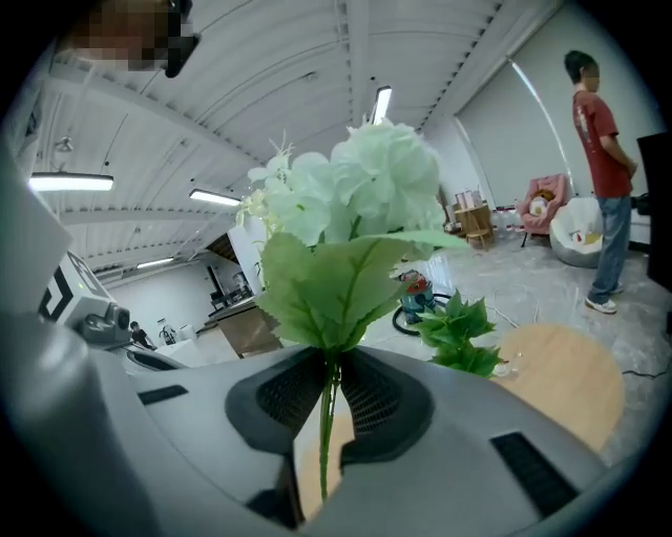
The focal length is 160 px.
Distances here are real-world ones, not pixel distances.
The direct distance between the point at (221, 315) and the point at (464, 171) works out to 5.1 meters.
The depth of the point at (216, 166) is 1.9 meters.
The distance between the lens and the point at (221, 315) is 1.8 meters.
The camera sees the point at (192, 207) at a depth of 2.5 meters.
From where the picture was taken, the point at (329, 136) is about 2.5 meters away.
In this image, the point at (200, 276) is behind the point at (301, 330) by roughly 5.0 meters.
